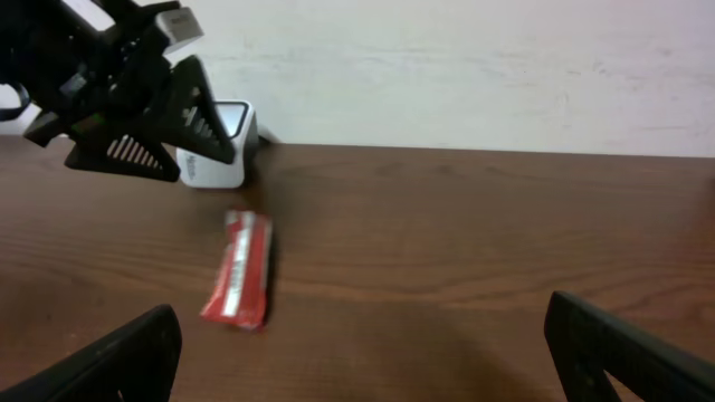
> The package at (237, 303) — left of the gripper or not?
yes
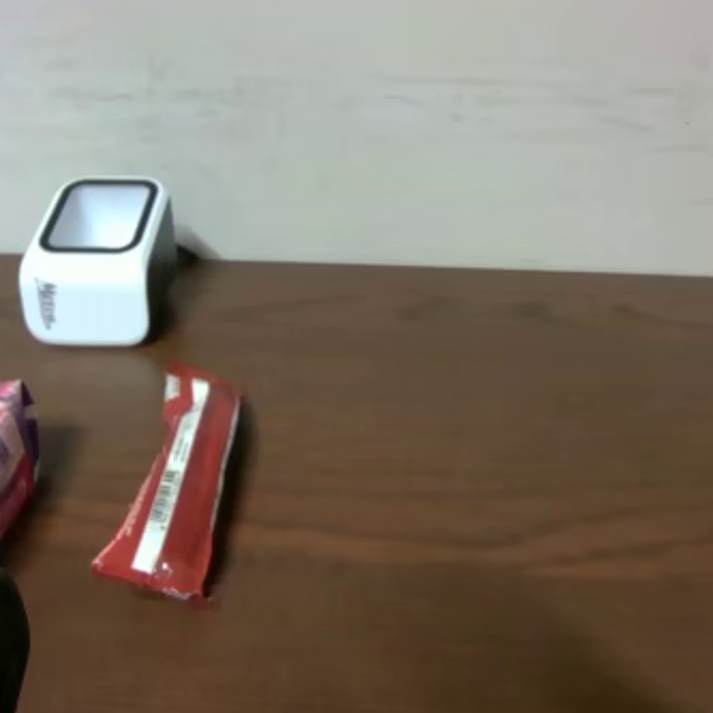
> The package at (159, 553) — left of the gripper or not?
yes
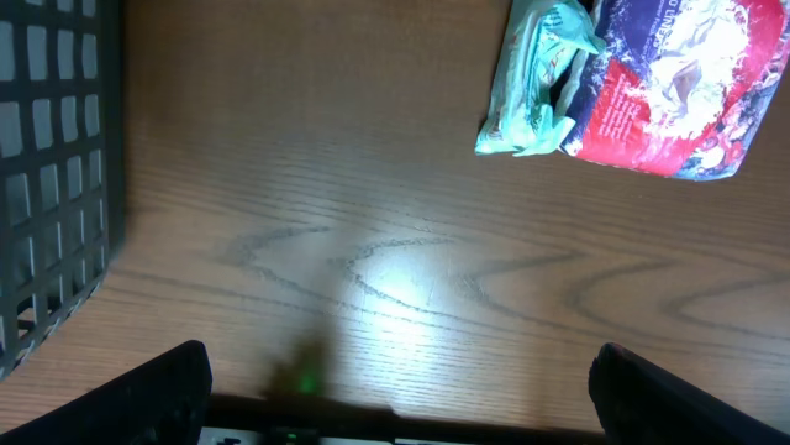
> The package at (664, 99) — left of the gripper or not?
no
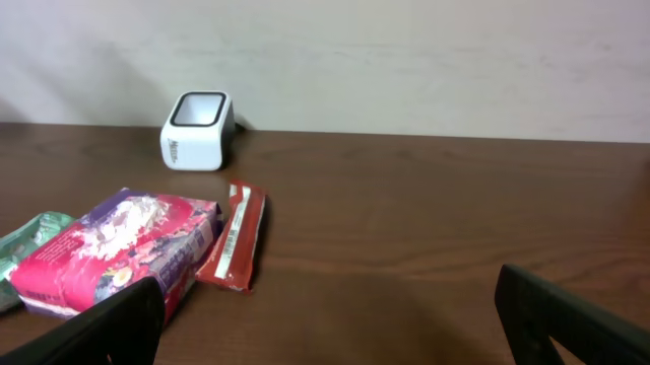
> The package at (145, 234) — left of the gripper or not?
yes
